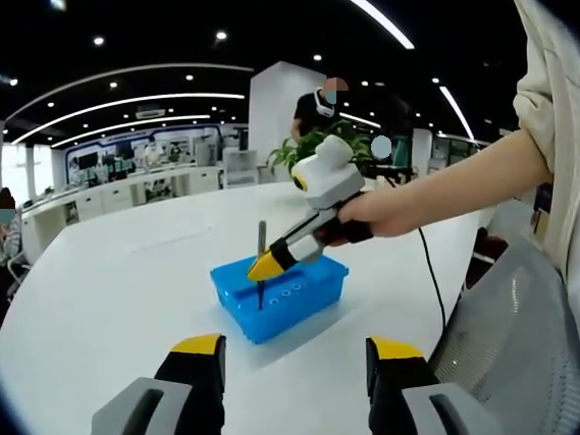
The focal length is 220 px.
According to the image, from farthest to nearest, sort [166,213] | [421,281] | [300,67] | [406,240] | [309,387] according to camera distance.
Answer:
1. [300,67]
2. [166,213]
3. [406,240]
4. [421,281]
5. [309,387]

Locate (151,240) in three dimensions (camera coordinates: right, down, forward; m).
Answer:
(-0.384, 0.057, 0.503)

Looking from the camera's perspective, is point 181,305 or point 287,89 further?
point 287,89

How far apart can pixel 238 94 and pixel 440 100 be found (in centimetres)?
441.7

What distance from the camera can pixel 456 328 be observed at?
0.698 feet

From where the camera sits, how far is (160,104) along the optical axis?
418.0 centimetres

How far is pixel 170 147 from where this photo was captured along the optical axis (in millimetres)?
4543

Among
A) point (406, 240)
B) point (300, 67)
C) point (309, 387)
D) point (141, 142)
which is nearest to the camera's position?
point (309, 387)

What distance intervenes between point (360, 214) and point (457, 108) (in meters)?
4.442

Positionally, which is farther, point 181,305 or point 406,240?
point 406,240

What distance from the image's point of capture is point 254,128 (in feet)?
11.516

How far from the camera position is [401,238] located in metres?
0.535

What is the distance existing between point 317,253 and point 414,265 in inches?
11.52

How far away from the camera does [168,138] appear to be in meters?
4.612

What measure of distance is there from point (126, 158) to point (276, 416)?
5677 millimetres

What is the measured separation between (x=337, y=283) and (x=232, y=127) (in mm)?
5742

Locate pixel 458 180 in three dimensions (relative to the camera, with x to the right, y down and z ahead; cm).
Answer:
(18.6, -4.5, 18.4)

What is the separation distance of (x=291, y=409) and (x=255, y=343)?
0.308 feet

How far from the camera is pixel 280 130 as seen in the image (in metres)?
2.996

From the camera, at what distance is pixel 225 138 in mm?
5208

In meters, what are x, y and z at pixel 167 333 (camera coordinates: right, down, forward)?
(-0.167, 0.151, 0.223)

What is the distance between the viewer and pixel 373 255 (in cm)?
44.9

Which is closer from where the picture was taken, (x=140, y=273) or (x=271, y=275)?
(x=271, y=275)
